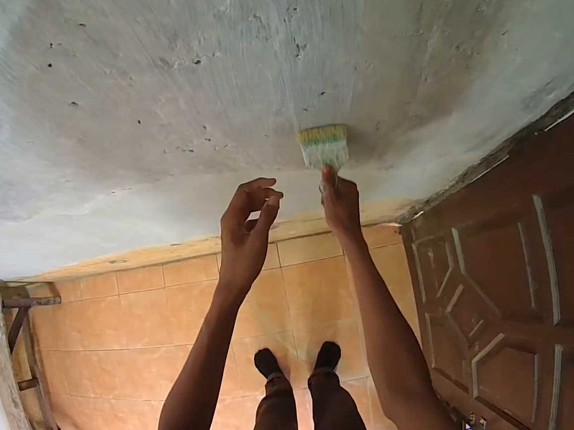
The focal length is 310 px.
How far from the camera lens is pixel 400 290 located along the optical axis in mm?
1313

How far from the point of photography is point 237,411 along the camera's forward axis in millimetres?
1261

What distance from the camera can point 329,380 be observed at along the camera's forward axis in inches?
45.64

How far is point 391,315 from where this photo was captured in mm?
400

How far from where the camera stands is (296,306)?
137.3 centimetres

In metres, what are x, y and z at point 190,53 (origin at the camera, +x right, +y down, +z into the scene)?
(-0.087, -0.150, 0.242)

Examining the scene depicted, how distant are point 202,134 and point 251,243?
162 mm

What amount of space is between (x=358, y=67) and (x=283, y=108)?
109 mm

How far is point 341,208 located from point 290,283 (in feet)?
3.249

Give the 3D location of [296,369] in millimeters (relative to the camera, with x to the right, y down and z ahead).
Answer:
(47, 707, 1275)

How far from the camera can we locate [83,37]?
175 millimetres

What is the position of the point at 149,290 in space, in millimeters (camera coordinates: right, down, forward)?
(-707, 377, 1418)

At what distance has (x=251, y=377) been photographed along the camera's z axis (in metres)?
1.281

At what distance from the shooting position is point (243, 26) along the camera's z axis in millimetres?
222

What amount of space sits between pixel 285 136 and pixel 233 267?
0.204m

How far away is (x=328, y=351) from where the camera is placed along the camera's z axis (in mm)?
1305

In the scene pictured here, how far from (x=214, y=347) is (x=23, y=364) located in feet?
6.192
